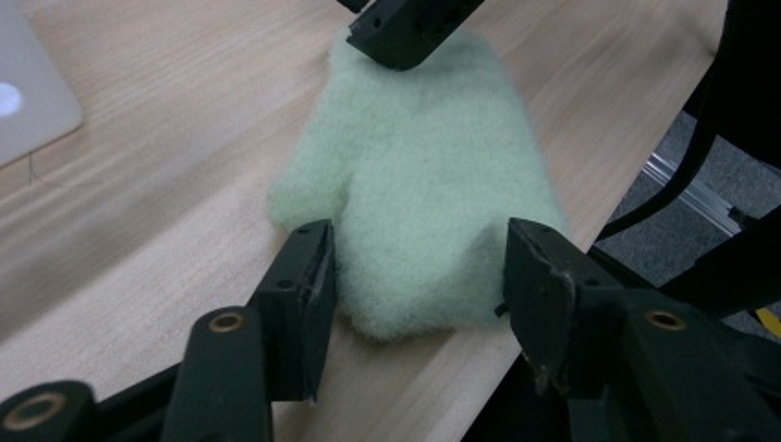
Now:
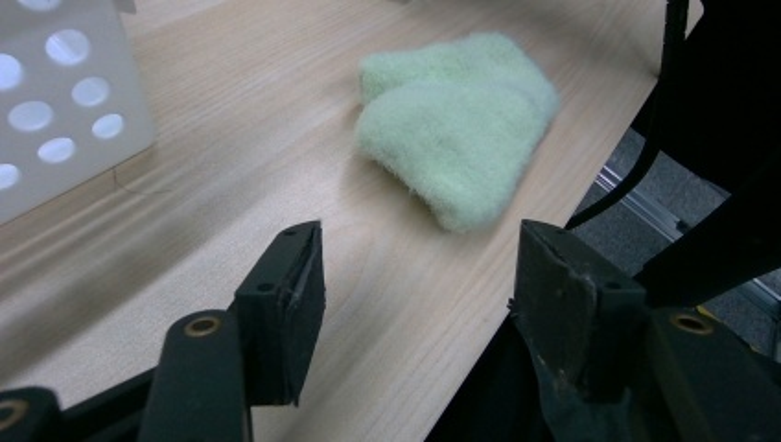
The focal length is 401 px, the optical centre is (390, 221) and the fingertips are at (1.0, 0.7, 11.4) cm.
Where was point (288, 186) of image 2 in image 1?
[251, 176]
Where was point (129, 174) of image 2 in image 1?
[50, 161]
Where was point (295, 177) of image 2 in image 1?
[260, 164]
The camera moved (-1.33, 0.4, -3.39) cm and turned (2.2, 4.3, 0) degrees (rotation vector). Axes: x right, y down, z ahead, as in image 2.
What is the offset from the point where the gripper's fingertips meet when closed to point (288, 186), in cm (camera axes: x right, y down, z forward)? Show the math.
Same point in image 1: (251, 176)
Lens distortion: small
Corrected for the turn = (251, 176) rotated by (-2.2, -4.3, 0) degrees = (217, 190)
Parallax in x = 217 - 288 = -71 px
Pixels from centre = 217 - 390 = -173 px
Depth = (focal length * move right - pixels from centre * move ahead) / parallax = (401 * (-1.33) - (-173) * (-3.39)) / (-71) = (-533.33 - 586.47) / (-71) = -1119.8 / (-71) = 15.8 cm
Right of the camera = (x - centre x) * depth / focal length = (288 - 390) * 15.8 / 401 = -4.0 cm
Down from the camera = (y - centre y) * depth / focal length = (186 - 221) * 15.8 / 401 = -1.4 cm
From the fingertips = (right, down, depth) - fingertips = (-4.0, -1.4, 15.8) - (1.0, 0.7, 11.4) = (-5.0, -2.1, 4.4) cm
Is that point where the fingertips would close? no
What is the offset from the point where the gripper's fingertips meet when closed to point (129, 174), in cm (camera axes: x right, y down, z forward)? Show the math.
Same point in image 1: (50, 161)
Lens distortion: small
Corrected for the turn = (50, 161) rotated by (-2.2, -4.3, 0) degrees = (-3, 173)
Parallax in x = -3 - 129 = -132 px
Pixels from centre = -3 - 390 = -393 px
Depth = (focal length * move right - pixels from centre * move ahead) / parallax = (401 * (-1.33) - (-393) * (-3.39)) / (-132) = (-533.33 - 1332.27) / (-132) = -1865.6 / (-132) = 14.1 cm
Right of the camera = (x - centre x) * depth / focal length = (129 - 390) * 14.1 / 401 = -9.2 cm
Down from the camera = (y - centre y) * depth / focal length = (174 - 221) * 14.1 / 401 = -1.7 cm
From the fingertips = (right, down, depth) - fingertips = (-9.2, -1.7, 14.1) - (1.0, 0.7, 11.4) = (-10.2, -2.4, 2.7) cm
Is that point where the fingertips would close? no
